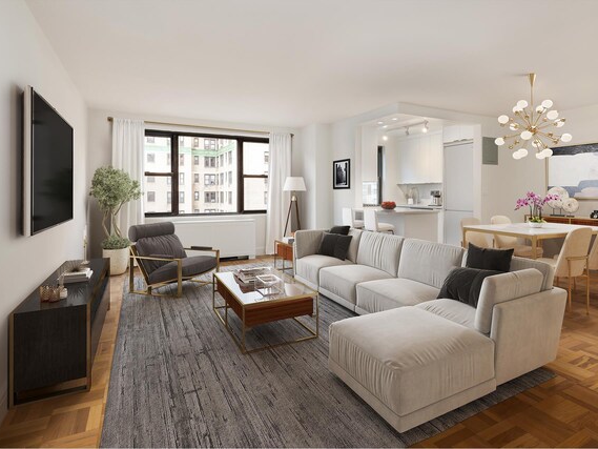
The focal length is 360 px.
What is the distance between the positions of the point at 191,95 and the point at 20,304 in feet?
11.7

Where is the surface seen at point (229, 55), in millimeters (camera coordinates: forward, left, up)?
(3667, 692, 1699)

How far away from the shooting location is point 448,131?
284 inches

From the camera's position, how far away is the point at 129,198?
566cm

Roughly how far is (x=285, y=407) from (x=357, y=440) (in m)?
0.49

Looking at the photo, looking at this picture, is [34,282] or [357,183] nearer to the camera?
[34,282]

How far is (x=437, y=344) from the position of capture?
199cm

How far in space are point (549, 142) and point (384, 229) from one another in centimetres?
345

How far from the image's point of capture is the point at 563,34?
3123mm

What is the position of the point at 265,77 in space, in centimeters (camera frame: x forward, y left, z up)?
(432, 39, 175)

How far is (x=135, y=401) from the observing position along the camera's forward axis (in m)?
2.25

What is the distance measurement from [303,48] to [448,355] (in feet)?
9.69

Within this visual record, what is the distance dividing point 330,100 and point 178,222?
3322mm

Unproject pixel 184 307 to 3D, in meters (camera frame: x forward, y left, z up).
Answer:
(4.03, 1.25, -0.91)

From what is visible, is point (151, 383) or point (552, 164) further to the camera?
point (552, 164)

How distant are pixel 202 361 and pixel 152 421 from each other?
28.6 inches

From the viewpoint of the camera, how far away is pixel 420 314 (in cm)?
240

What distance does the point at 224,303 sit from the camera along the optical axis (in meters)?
4.16

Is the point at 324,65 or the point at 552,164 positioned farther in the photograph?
the point at 552,164

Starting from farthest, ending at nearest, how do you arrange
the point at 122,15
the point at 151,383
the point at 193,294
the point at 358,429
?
the point at 193,294, the point at 122,15, the point at 151,383, the point at 358,429

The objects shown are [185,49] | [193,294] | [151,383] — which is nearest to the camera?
[151,383]

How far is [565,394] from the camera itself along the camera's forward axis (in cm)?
219

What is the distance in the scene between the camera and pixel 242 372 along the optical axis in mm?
2566
